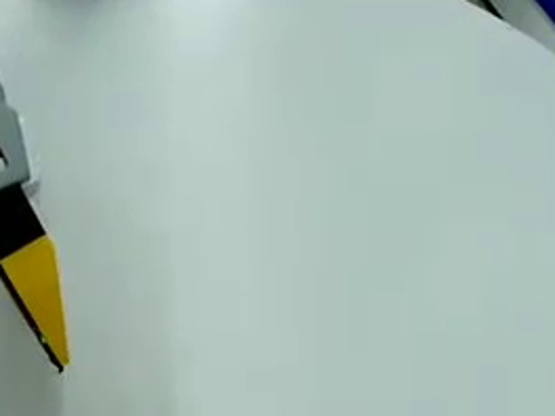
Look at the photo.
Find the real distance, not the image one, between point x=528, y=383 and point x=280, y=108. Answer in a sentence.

The distance from point x=528, y=383 to point x=280, y=108 is 0.275 m.

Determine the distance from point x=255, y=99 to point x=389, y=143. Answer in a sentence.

From point x=255, y=99 to point x=389, y=143 it is 0.111 m.

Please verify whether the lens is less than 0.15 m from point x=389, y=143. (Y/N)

N

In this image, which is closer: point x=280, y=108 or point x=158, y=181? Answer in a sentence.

Weighing point x=280, y=108 against point x=158, y=181 for camera distance, the nearer is point x=158, y=181.

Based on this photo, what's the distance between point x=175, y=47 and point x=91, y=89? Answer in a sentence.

Between point x=175, y=47 and point x=91, y=89, the distance is 0.083 m.

